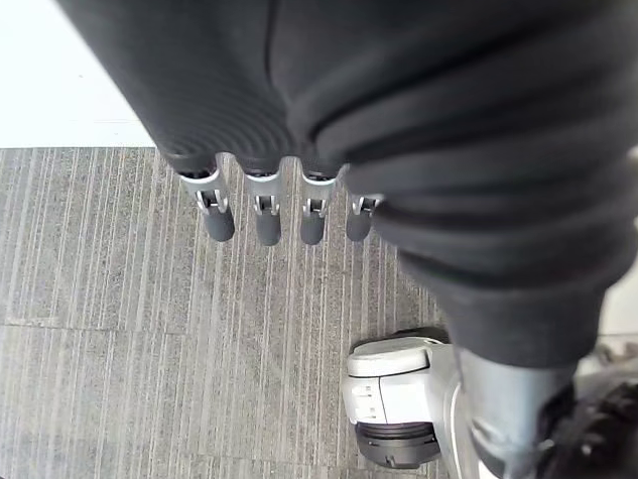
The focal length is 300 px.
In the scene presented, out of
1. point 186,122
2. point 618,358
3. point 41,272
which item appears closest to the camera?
point 186,122

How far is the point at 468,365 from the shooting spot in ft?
0.371

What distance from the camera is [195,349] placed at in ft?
1.983

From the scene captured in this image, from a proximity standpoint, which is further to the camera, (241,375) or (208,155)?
(241,375)

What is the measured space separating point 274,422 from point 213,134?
62.0cm

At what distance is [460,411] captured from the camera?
24.4cm

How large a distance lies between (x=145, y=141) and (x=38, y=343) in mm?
463

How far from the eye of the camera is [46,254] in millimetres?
660

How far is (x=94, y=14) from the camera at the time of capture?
0.179ft

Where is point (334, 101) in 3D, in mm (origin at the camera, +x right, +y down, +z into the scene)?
(3, -29, 65)

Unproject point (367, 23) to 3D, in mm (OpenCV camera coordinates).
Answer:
(8, -36, 53)

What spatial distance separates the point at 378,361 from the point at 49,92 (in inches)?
32.91

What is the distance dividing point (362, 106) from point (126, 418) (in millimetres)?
753

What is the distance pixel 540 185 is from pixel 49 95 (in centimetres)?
92.0

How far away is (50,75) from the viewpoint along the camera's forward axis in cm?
60.4

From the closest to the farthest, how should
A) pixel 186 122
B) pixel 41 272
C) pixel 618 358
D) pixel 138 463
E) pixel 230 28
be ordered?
pixel 230 28 < pixel 186 122 < pixel 618 358 < pixel 138 463 < pixel 41 272

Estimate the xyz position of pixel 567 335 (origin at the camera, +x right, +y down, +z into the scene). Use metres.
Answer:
(0.075, 0.029, 0.091)

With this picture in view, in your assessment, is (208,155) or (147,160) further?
(147,160)

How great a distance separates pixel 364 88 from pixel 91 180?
788mm

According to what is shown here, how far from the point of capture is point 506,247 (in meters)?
0.075

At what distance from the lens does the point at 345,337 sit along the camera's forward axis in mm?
580

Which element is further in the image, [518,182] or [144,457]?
[144,457]

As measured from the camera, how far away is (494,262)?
0.079 m
